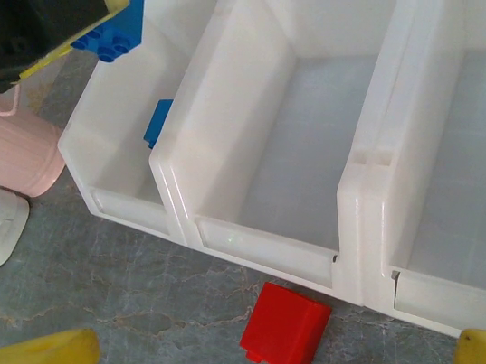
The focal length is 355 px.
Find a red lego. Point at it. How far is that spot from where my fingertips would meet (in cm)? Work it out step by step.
Where the fingertips would meet: at (277, 346), depth: about 9.3 cm
Red lego: at (286, 330), depth: about 18.5 cm
Ahead = object depth - fingertip depth = 18.5 - 9.3 = 9.2 cm
Right of the fingertips: about 0.5 cm
Down from the fingertips: about 2.6 cm
Straight-line distance = sqrt(ahead^2 + right^2 + down^2) = sqrt(9.2^2 + 0.5^2 + 2.6^2) = 9.6 cm
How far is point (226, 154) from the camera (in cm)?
23.4
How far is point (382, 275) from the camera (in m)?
0.153
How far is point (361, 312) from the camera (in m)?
0.201
